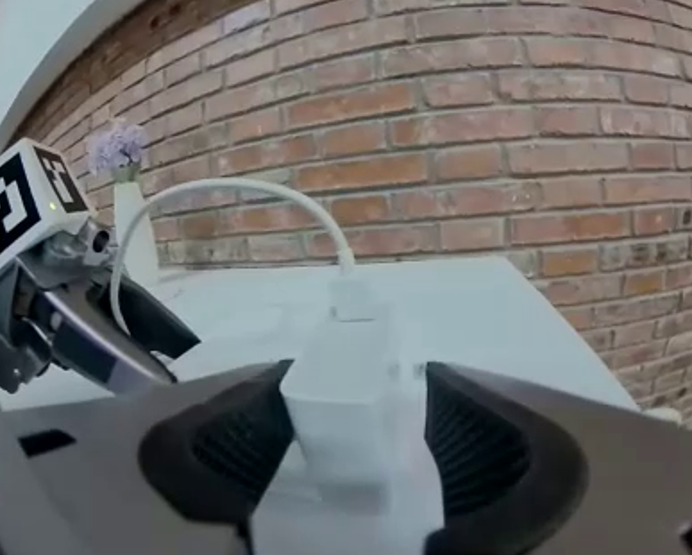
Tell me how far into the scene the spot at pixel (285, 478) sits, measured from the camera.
4.6 in
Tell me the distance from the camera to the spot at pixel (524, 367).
7.1 in
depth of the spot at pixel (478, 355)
8.2 in
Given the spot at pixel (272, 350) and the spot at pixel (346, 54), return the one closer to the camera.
the spot at pixel (272, 350)
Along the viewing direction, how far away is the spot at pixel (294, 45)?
14.7 in
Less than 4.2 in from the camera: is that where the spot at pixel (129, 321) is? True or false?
false
